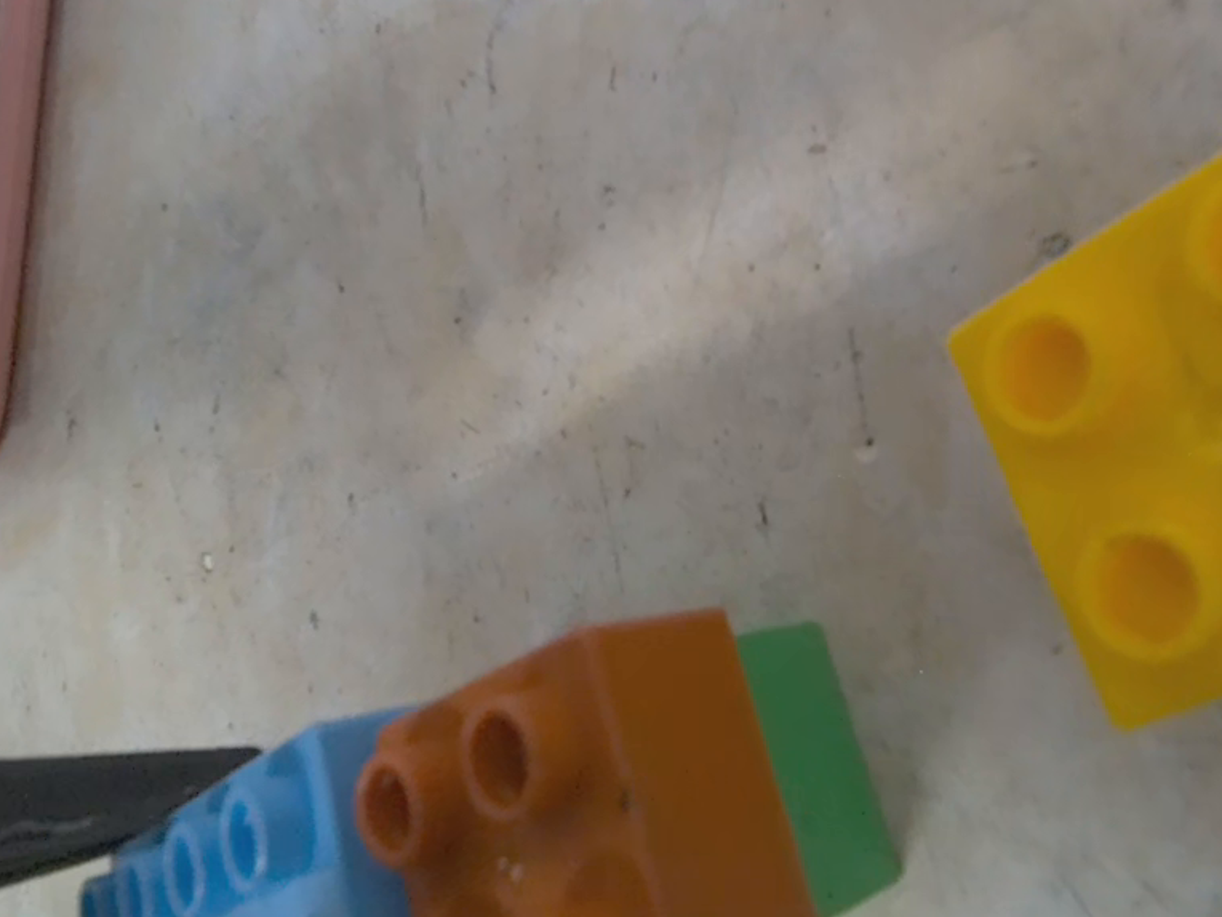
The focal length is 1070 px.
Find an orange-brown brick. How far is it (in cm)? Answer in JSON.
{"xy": [570, 808], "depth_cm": 8.5}
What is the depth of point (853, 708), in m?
0.133
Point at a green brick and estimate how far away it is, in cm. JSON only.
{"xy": [826, 789], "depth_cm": 12.2}
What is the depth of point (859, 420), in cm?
13.3
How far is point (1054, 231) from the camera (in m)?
0.118
